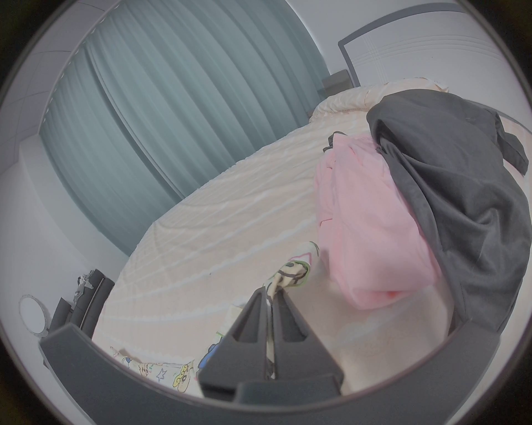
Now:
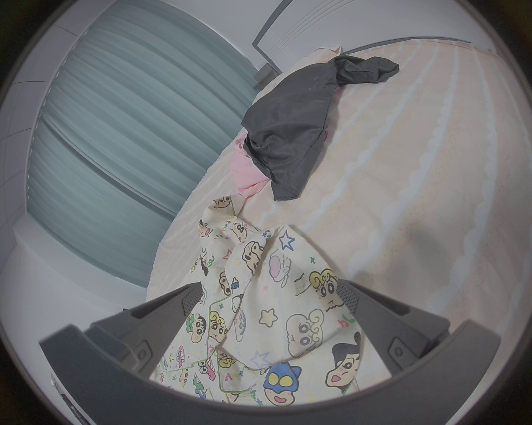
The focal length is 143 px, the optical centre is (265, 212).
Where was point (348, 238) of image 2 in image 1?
out of view
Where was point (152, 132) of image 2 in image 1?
[190, 98]
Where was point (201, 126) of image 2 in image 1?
[247, 111]
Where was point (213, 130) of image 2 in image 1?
[260, 120]
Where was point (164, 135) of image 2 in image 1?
[202, 105]
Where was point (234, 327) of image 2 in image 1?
out of view
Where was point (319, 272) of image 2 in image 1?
out of view
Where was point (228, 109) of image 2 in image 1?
[284, 105]
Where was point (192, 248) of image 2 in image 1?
[181, 299]
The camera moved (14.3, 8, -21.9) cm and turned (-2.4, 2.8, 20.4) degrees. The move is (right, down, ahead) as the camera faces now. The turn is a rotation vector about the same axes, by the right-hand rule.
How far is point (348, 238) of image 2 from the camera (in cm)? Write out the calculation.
Same point in image 1: out of view, so can't triangulate
Estimated depth ≈ 13.6 cm
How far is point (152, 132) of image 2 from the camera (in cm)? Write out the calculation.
Same point in image 1: (190, 98)
Lens distortion: too large to triangulate
Estimated depth ≈ 100.3 cm
